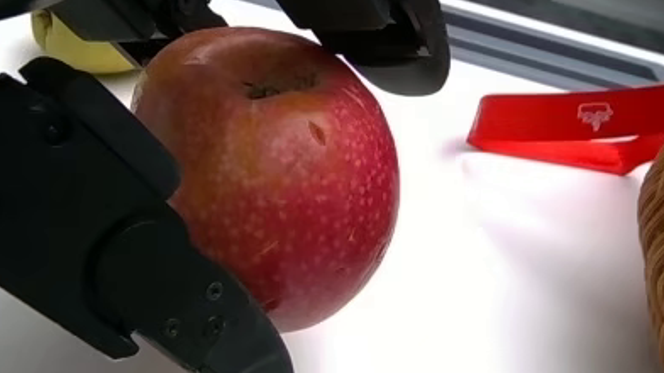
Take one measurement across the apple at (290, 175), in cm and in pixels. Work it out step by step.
Physical span ≈ 6.5 cm
Endpoints: (166, 48), (378, 264)
Span in pixels = √((378 − 166)² + (264 − 48)²) = 303 px
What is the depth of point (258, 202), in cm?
12.2
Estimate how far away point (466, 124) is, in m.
0.34
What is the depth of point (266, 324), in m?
0.11
